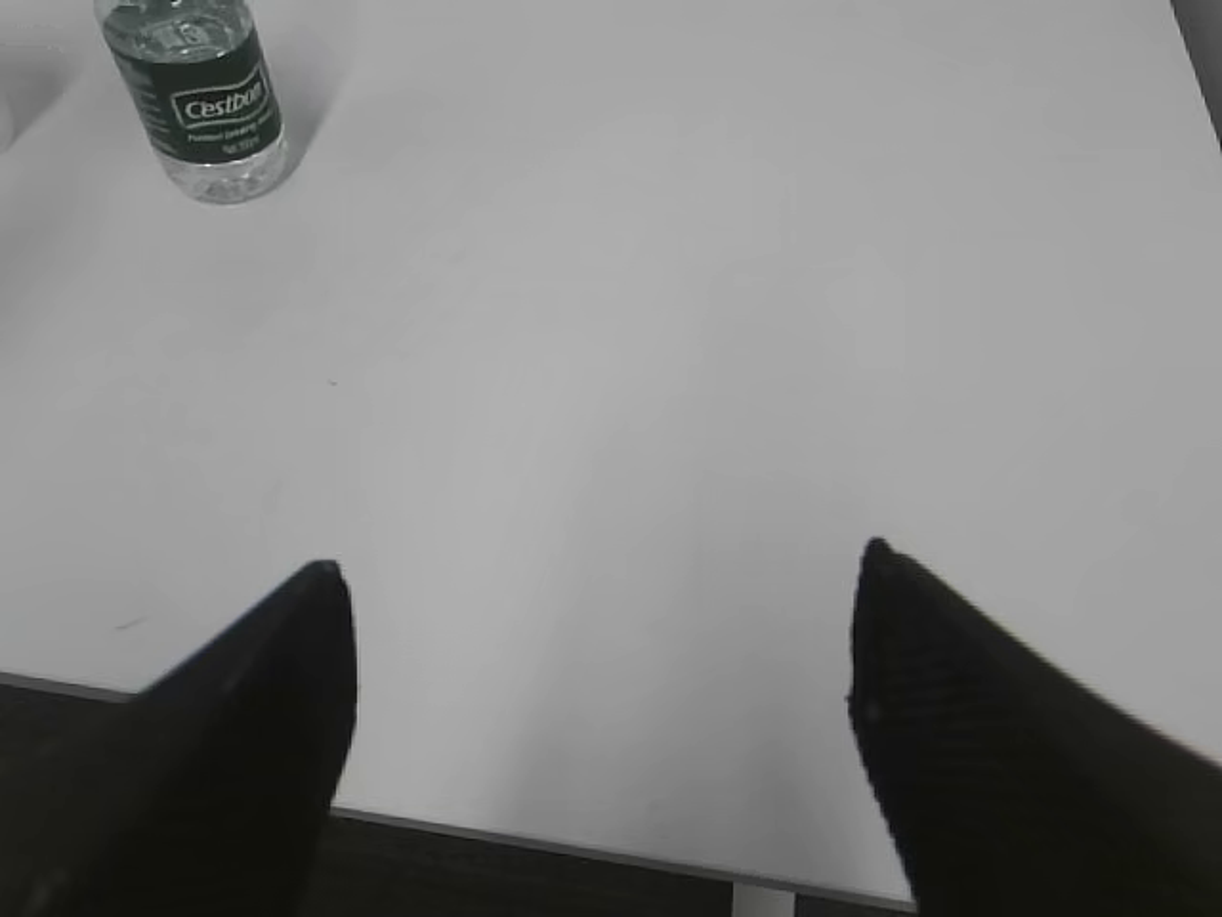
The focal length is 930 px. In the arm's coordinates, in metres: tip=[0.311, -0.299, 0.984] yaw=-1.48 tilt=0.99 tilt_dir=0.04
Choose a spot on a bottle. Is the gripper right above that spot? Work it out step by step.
Bottle: pixel (195, 92)
Where the gripper would land: (551, 864)
Error right in the image ≈ -0.160 m
Error up in the image ≈ 0.298 m
Image right, in the arm's axes = (cos(yaw), sin(yaw)) = (cos(-1.48), sin(-1.48)) = (0.091, -0.996)
Image up, in the arm's axes = (-sin(yaw), cos(yaw)) = (0.996, 0.091)
Move = error right · image right + error up · image up = -0.160 · (0.091, -0.996) + 0.298 · (0.996, 0.091) = (0.282, 0.186) m
New position = tip + move = (0.311, -0.299) + (0.282, 0.186) = (0.593, -0.113) m
Length of the move = √(0.282² + 0.186²) = 0.338 m
Lined up (within 0.02 m)? 0.338 ≥ 0.02, so no
